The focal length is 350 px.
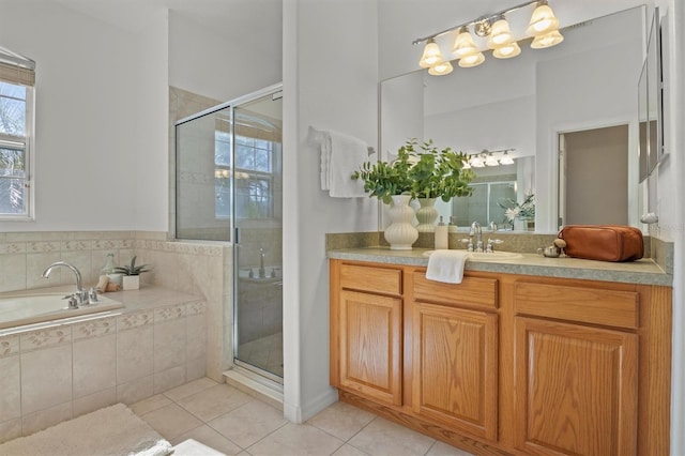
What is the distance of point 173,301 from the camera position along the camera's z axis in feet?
7.97

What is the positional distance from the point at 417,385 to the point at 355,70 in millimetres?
1890

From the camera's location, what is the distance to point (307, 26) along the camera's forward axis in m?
1.90

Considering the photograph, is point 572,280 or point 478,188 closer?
point 572,280

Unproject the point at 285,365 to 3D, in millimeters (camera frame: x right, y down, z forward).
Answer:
(-322, 774, 1961)

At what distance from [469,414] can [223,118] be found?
2583mm

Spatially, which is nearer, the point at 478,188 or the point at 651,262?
the point at 651,262

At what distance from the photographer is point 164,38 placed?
3.08 meters

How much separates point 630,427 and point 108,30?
4.46 m

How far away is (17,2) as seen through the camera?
2654 mm

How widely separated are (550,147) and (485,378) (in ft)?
4.02

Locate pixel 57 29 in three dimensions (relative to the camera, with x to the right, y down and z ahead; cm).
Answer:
(-235, -164, 287)

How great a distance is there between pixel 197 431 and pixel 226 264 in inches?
41.2

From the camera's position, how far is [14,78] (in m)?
2.63

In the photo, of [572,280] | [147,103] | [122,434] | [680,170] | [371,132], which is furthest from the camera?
[147,103]

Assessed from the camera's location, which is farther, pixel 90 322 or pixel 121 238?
pixel 121 238

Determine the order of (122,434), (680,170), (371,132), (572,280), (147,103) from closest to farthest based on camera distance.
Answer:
1. (680,170)
2. (572,280)
3. (122,434)
4. (371,132)
5. (147,103)

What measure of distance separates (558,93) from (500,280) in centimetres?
109

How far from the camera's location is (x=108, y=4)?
115 inches

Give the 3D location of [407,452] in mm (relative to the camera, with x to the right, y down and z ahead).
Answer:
(303, 1050, 1632)

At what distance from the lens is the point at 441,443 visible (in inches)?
66.6

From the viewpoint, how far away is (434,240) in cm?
225

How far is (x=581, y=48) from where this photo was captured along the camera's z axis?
174 centimetres
